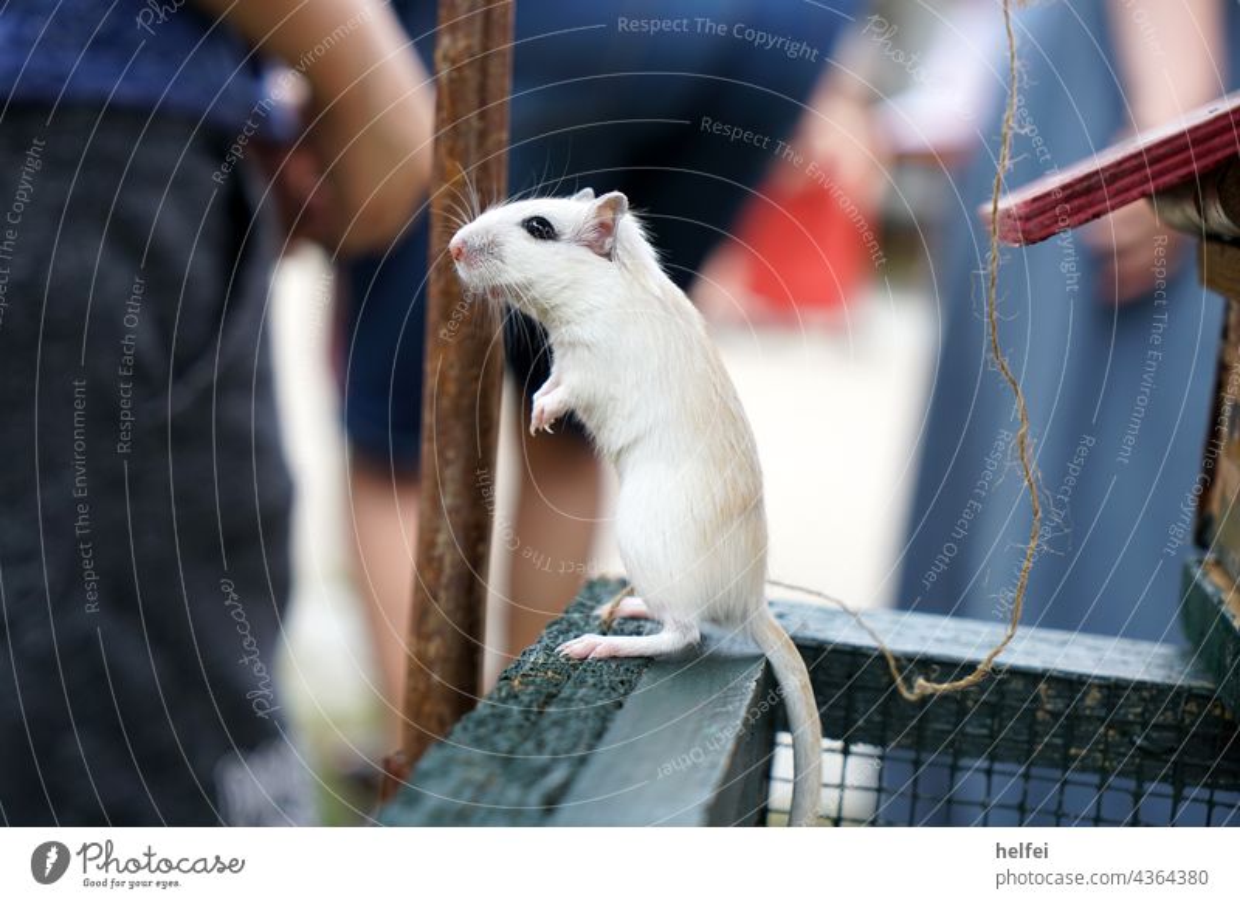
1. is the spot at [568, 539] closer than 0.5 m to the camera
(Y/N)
N
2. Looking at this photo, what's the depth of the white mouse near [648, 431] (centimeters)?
Its depth is about 41.6 cm.
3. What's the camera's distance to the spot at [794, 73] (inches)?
Maybe 23.2 in.
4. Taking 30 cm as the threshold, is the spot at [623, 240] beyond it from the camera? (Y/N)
Y
